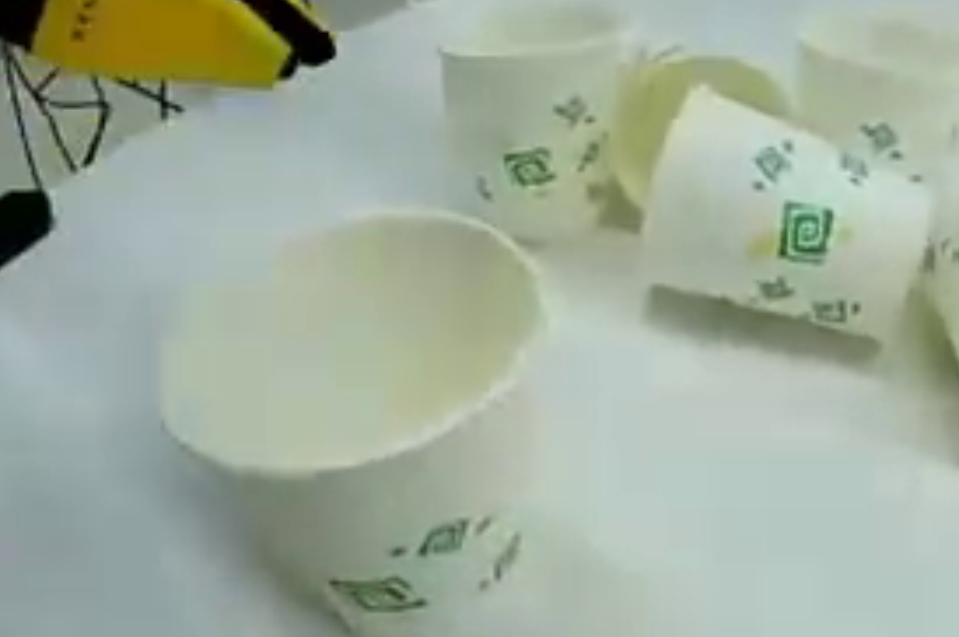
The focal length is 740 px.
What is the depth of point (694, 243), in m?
0.216
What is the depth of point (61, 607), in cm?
18.1
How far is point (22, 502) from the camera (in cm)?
21.5
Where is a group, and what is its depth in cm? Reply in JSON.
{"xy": [537, 117], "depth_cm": 25.3}
